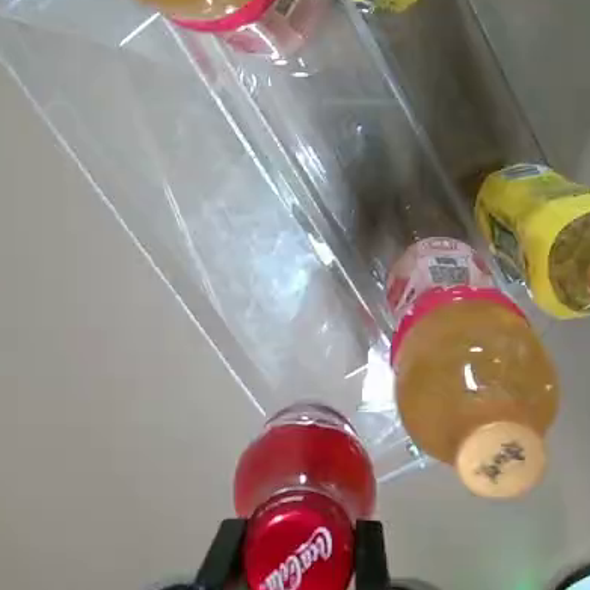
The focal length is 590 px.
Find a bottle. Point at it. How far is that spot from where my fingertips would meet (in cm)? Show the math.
Where the fingertips would meet: at (303, 550), depth ≈ 15.6 cm
Bottle: at (307, 516), depth ≈ 13.8 cm
Ahead = object depth - fingertip depth = 13.8 - 15.6 = -1.8 cm
Right of the fingertips ≈ 0.2 cm
Down from the fingertips ≈ -1.4 cm
Total distance = √(ahead² + right² + down²) = √((-1.8)² + 0.2² + (-1.4)²) = 2.3 cm
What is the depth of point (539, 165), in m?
0.43
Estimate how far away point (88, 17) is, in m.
0.41
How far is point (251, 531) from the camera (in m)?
0.14
